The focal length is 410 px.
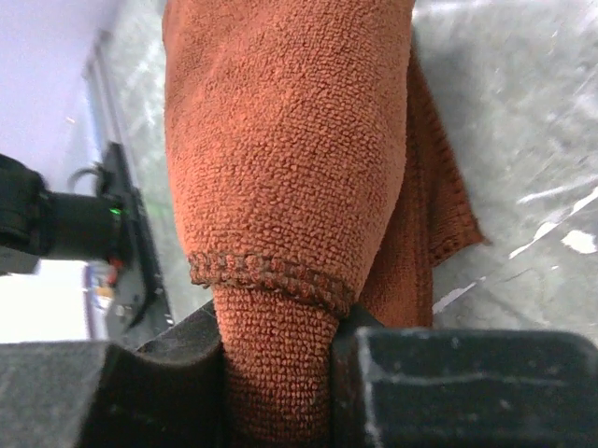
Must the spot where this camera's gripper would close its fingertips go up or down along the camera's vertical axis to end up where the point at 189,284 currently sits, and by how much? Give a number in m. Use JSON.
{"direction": "down", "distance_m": 0.027}

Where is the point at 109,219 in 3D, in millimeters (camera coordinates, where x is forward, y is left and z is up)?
(373, 172, 4)

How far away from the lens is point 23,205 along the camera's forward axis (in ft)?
1.042

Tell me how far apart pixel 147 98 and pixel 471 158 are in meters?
0.343

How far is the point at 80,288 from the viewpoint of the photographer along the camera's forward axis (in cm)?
48.3

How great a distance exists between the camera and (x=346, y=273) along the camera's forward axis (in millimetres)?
82

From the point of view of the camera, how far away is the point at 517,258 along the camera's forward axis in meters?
0.138

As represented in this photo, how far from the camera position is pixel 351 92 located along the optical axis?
91mm

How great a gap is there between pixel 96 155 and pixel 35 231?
194 mm

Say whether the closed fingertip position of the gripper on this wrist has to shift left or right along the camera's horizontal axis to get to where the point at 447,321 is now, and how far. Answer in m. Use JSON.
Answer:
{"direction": "right", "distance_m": 0.059}

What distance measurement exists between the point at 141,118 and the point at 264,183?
373mm

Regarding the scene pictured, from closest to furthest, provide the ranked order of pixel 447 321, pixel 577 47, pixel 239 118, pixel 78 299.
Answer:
1. pixel 239 118
2. pixel 577 47
3. pixel 447 321
4. pixel 78 299

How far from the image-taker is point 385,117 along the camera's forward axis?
0.317ft

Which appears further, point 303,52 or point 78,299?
point 78,299

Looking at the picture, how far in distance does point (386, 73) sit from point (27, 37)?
0.571 meters

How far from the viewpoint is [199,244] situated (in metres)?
0.081

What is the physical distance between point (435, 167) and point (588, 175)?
0.170 ft

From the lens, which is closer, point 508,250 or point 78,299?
point 508,250

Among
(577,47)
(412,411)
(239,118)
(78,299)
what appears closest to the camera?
(412,411)

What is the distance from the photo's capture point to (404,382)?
3.2cm

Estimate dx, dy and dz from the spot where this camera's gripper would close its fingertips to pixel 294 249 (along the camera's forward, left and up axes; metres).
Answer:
(-0.072, -0.001, 0.013)

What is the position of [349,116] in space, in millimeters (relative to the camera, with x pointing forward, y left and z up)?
(90, -11, 24)

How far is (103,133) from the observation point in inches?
19.15

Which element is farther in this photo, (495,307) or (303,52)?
(495,307)

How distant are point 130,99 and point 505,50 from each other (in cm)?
39.4

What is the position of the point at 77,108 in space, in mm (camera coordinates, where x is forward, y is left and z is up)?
(590, 320, 167)

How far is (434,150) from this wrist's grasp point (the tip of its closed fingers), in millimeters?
75
